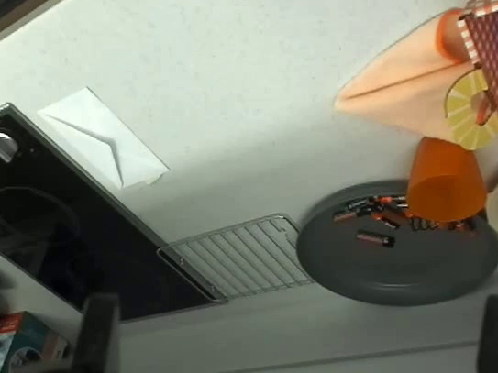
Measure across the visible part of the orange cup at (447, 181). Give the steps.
Actual size: about 7.9 cm
Edge pixels: (410, 173), (486, 191)
Size in the image = sqrt((486 - 410)^2 + (191 - 173)^2) = 78 px
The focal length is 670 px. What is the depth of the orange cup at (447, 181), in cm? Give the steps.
Distance from the camera = focal length * actual size / size in the image = 670 * 7.9 / 78 = 67.9 cm
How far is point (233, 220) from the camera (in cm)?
96.0
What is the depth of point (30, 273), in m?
1.211
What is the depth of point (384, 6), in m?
0.639
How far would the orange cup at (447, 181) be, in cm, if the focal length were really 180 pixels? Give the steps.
Distance from the camera = focal length * actual size / size in the image = 180 * 7.9 / 78 = 18.2 cm
